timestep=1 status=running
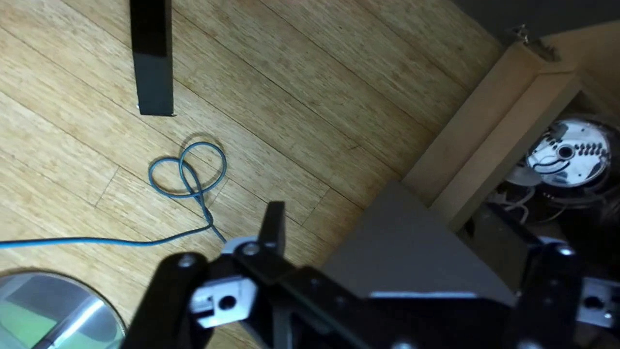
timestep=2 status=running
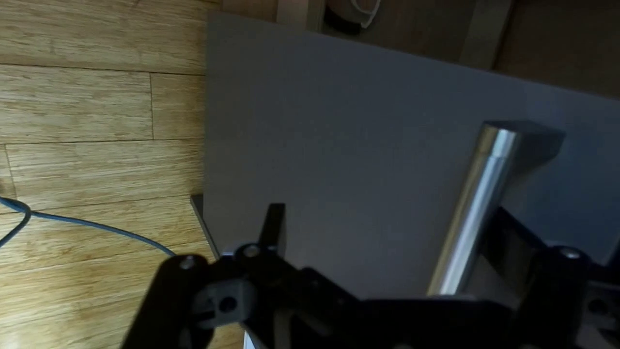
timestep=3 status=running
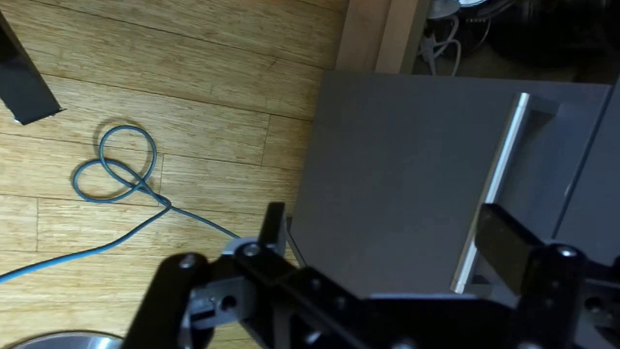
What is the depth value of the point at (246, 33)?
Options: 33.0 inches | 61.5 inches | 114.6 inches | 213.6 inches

33.0 inches

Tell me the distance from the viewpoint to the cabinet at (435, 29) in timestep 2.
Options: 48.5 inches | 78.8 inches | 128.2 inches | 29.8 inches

29.8 inches

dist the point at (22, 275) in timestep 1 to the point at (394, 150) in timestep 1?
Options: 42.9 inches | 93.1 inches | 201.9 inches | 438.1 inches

42.9 inches

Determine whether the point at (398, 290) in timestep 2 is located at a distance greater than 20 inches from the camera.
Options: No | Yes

No

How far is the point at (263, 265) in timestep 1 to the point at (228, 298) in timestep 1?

0.7 inches.

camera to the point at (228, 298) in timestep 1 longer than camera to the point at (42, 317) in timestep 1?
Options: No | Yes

No

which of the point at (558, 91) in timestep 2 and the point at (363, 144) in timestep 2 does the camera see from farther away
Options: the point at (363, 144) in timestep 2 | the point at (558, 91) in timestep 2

the point at (363, 144) in timestep 2

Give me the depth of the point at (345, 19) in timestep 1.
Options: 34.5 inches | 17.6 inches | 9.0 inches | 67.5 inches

34.5 inches

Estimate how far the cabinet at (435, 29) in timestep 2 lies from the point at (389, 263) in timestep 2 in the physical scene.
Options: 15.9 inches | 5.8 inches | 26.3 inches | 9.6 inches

26.3 inches

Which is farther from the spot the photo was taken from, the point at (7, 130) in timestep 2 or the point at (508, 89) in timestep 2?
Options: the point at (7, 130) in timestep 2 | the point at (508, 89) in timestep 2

the point at (7, 130) in timestep 2

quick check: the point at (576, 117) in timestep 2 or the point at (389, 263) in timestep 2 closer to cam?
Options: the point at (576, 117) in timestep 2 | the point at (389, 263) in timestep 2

the point at (576, 117) in timestep 2

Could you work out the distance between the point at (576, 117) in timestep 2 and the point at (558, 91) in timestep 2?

0.5 inches.

